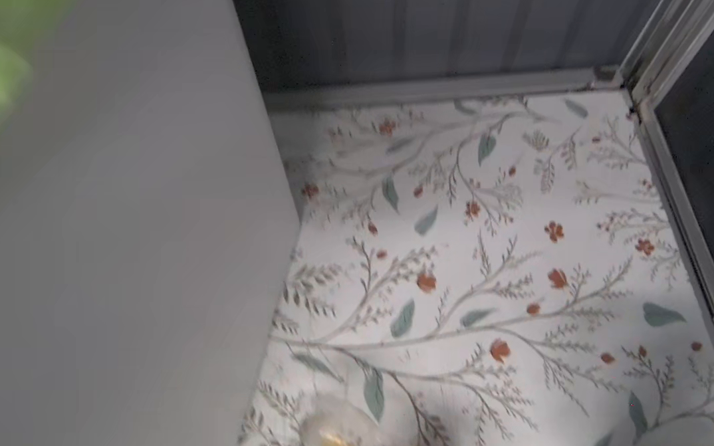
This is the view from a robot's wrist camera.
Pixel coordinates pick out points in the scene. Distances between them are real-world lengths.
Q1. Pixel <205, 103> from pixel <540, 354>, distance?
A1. around 27.8 cm

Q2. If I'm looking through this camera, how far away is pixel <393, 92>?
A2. around 44.5 cm

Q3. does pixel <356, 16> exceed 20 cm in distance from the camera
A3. yes

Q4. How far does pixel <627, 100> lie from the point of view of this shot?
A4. around 42.4 cm

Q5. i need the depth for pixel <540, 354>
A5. around 32.5 cm

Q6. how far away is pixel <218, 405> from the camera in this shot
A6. around 27.2 cm

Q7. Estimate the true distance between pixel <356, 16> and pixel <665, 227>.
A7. around 31.8 cm

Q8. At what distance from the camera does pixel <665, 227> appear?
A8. around 35.8 cm

